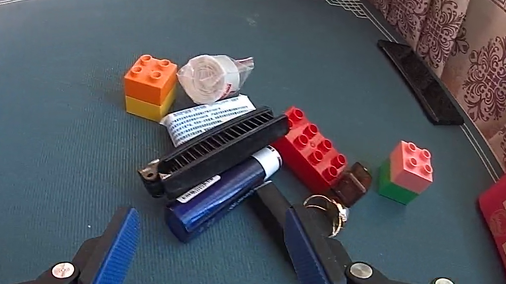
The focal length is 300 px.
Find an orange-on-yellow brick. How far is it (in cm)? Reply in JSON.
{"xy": [150, 86], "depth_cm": 21.9}
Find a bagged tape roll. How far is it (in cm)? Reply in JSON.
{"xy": [211, 78], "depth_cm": 23.0}
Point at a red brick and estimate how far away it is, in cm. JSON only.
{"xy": [309, 147], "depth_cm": 21.5}
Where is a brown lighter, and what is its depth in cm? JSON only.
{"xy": [351, 185], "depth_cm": 18.1}
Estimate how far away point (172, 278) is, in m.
0.167
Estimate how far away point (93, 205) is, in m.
0.191
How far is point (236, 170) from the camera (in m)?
0.191
